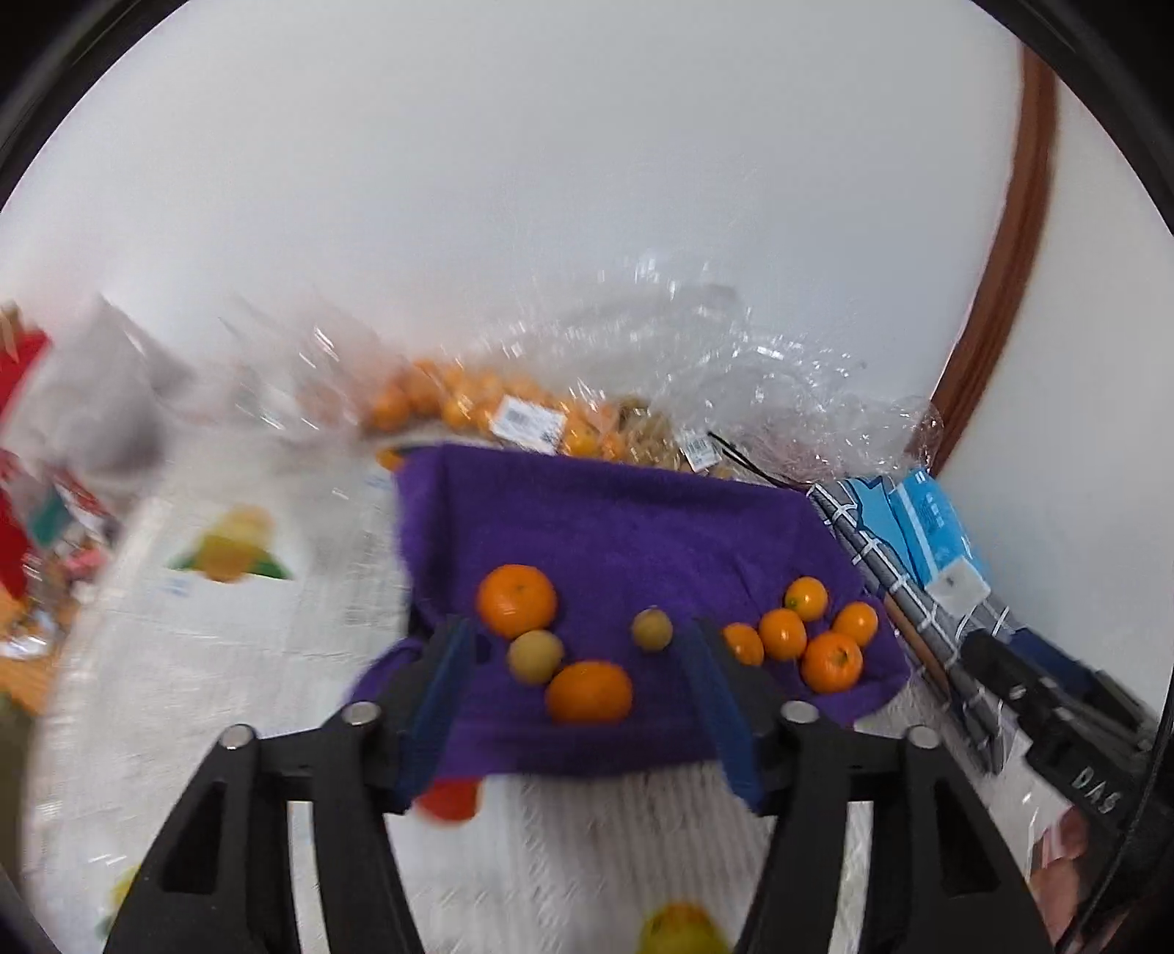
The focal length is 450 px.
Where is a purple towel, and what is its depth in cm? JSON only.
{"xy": [625, 541], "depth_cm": 32.7}
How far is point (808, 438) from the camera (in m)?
0.470
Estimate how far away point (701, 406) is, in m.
0.429
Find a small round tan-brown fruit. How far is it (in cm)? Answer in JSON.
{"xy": [536, 654], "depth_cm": 21.3}
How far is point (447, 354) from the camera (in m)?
0.402
